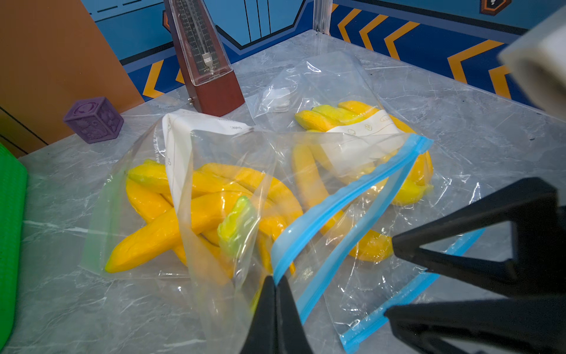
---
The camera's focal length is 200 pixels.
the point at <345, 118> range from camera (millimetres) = 280
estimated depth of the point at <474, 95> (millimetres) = 379
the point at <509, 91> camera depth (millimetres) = 412
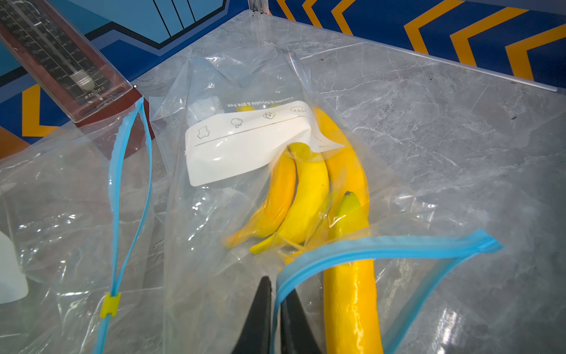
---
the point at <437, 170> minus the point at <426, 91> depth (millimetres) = -68
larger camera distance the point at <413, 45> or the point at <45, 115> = point at <413, 45>
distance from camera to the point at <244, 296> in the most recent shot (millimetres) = 184
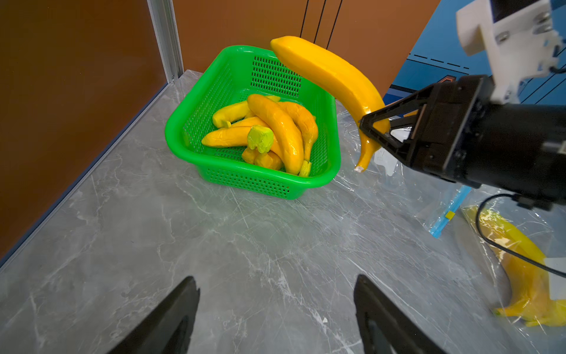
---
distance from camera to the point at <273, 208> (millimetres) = 341
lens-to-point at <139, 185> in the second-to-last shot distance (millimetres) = 261
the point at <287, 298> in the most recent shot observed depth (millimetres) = 264
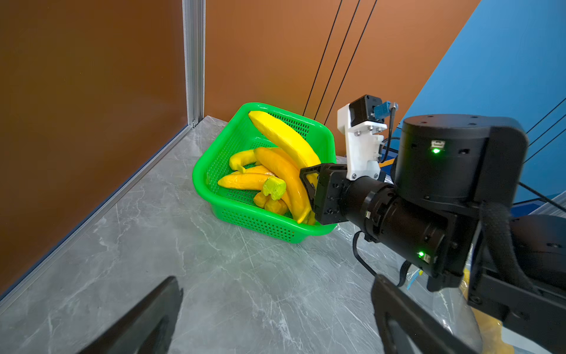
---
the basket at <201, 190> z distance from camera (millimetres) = 301
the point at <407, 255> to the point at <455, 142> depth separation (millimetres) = 47
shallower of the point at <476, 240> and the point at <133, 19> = point at <476, 240>
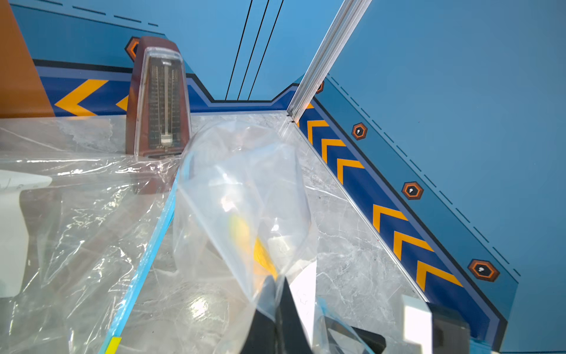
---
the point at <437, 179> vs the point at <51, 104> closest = point at <51, 104>
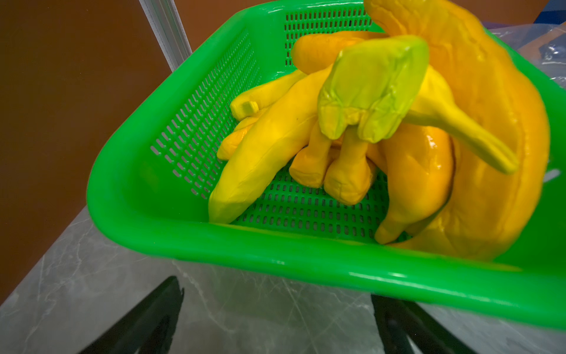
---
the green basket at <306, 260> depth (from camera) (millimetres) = 68
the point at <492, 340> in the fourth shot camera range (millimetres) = 339
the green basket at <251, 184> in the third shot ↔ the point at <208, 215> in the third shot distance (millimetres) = 80
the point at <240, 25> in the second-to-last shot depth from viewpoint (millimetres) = 408
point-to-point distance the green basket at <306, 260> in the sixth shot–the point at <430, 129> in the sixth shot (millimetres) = 94
